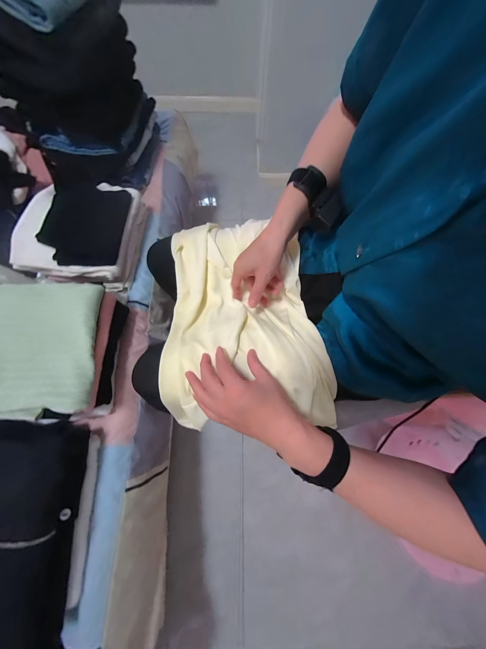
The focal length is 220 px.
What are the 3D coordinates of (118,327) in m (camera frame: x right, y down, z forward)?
(-0.285, 0.006, 0.501)

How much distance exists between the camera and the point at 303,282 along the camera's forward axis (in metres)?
0.381

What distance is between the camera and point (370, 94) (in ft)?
0.828

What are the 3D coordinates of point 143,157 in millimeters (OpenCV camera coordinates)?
(-306, -514, 673)

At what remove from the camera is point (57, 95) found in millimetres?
512

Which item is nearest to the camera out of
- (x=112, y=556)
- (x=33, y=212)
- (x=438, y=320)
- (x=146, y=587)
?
(x=438, y=320)

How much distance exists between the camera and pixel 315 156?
317 millimetres

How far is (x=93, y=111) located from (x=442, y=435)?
1.399 meters

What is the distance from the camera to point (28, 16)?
39.4cm

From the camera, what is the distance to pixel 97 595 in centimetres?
36.9

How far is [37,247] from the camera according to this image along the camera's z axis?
50.1 centimetres

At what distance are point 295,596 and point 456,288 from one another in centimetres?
106.0

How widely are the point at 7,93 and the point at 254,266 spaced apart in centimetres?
77.6

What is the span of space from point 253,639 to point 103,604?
0.603 meters

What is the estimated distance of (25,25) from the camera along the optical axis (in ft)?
1.339

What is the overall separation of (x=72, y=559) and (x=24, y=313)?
44.3cm

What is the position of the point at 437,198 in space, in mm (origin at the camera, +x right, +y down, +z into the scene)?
(154, -100, 174)

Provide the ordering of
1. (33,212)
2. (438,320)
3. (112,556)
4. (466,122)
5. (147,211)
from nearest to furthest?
(466,122)
(438,320)
(112,556)
(33,212)
(147,211)

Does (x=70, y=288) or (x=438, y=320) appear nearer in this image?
(x=438, y=320)

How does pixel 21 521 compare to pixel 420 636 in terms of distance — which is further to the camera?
pixel 420 636

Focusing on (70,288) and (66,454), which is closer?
(66,454)

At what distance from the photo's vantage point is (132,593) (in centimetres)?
40.7

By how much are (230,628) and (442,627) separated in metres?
0.678
